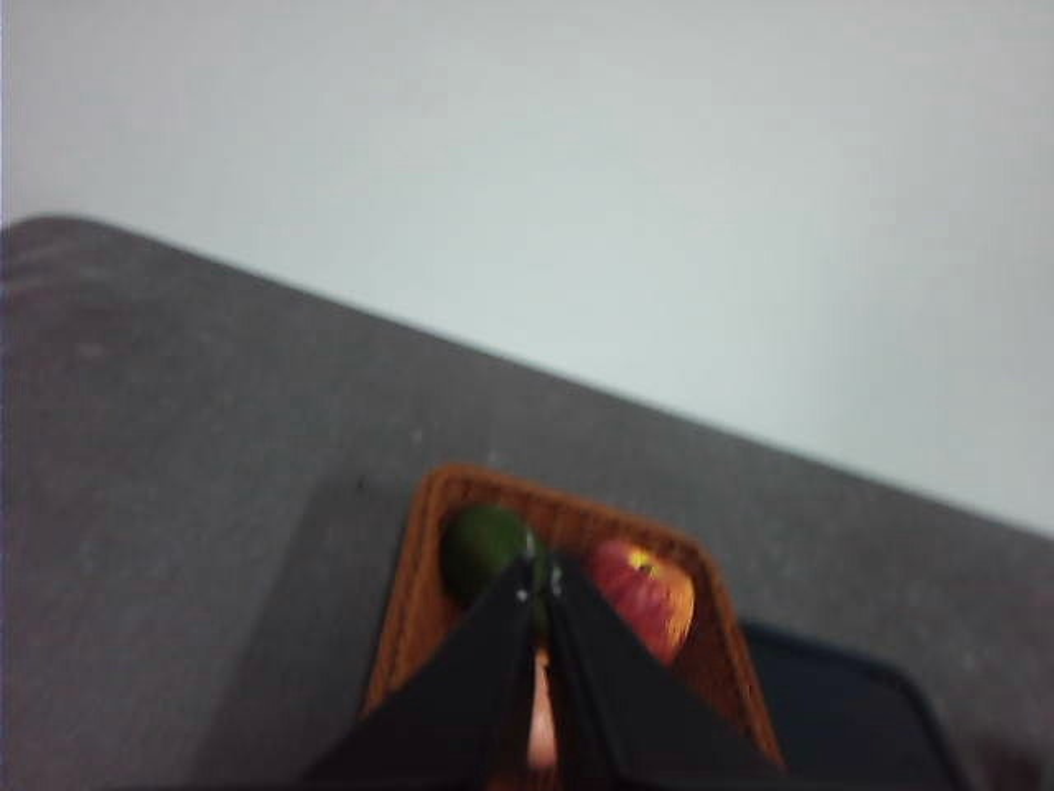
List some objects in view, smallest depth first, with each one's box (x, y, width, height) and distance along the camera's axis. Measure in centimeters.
red and yellow apple: [586, 539, 109, 127], 39.9 cm
orange tray: [362, 465, 420, 300], 41.4 cm
black tray: [743, 623, 227, 168], 49.2 cm

